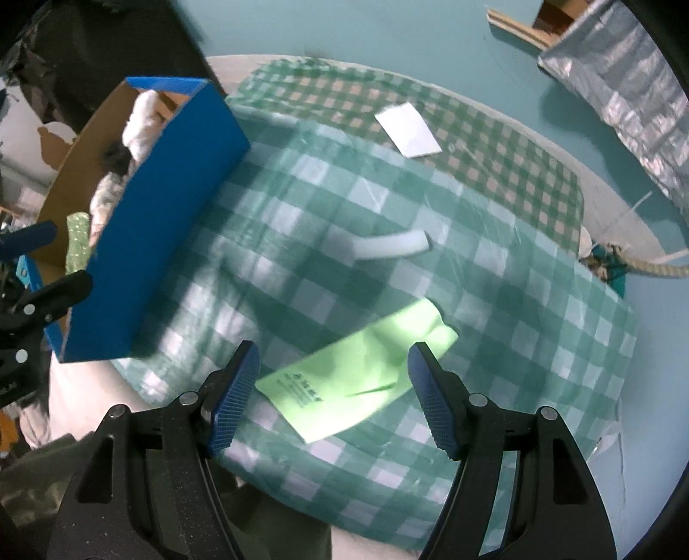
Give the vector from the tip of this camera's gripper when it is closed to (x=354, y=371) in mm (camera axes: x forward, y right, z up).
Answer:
(94, 17, -45)

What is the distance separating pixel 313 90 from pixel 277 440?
890 millimetres

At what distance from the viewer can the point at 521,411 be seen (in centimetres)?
20.0

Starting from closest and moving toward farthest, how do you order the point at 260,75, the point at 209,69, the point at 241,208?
the point at 241,208, the point at 260,75, the point at 209,69

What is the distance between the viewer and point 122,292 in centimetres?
20.4

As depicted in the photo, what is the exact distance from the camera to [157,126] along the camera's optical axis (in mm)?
244

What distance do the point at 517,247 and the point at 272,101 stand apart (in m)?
0.799

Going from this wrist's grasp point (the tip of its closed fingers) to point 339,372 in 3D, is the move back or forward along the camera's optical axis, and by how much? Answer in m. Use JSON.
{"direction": "forward", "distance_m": 0.096}

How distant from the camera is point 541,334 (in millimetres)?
211

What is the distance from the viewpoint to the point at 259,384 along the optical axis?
227mm

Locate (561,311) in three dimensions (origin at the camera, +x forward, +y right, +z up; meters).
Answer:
(0.211, 0.252, -0.036)

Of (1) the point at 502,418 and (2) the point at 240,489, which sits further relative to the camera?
(2) the point at 240,489

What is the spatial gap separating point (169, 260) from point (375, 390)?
25.6 cm

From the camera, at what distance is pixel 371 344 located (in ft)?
0.740

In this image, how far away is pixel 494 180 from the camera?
58.6cm

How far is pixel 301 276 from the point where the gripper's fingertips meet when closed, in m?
0.127

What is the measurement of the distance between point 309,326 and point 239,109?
30.0cm

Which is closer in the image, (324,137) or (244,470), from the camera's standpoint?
(244,470)

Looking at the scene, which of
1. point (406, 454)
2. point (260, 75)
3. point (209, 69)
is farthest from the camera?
point (209, 69)

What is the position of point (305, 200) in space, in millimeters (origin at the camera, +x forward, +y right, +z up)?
(259, -28, 78)

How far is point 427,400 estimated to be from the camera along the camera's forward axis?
90 mm

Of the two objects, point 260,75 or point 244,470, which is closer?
point 244,470

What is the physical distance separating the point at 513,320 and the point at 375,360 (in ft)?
0.477

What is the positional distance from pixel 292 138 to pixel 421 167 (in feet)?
0.489

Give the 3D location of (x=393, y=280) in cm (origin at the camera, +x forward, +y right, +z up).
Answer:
(23.8, 5.4, -0.1)

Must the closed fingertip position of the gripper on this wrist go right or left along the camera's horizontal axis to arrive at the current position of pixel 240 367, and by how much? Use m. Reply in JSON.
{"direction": "left", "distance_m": 0.037}

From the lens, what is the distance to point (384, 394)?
217 millimetres
